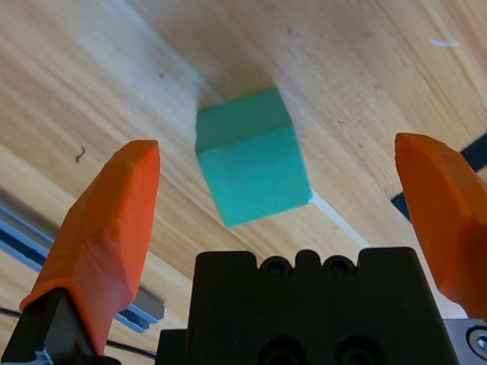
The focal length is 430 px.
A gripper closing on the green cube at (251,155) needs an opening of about 4 centimeters.
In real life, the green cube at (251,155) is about 6 centimeters long.
